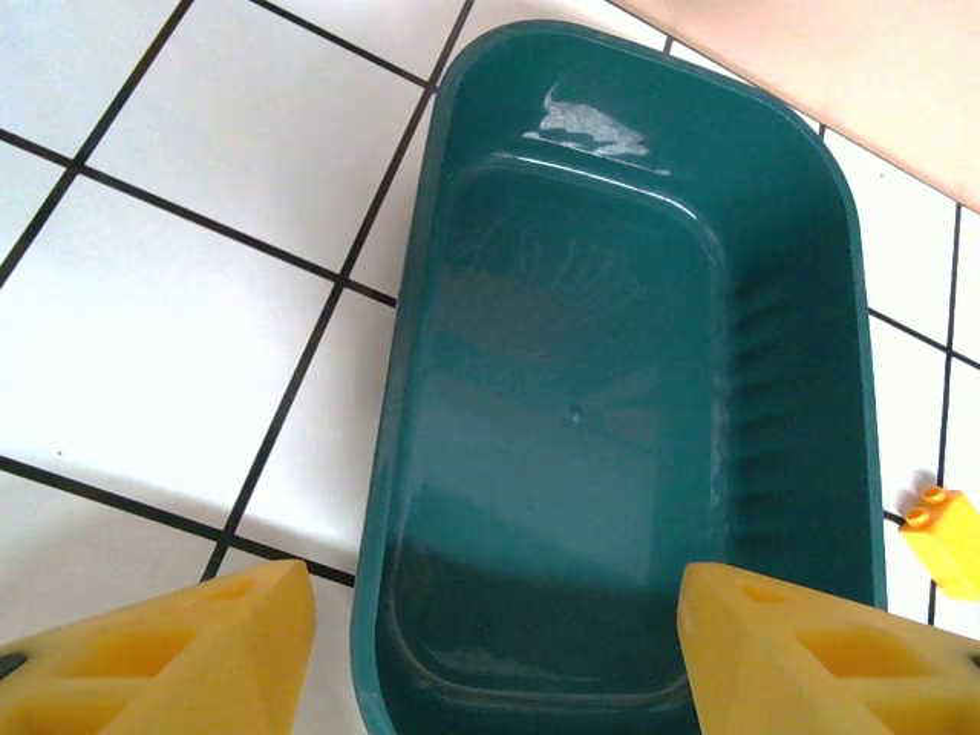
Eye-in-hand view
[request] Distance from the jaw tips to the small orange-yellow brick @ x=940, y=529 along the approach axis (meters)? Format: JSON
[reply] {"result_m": 0.146}
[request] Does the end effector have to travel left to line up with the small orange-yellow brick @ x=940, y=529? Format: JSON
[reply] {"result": false}
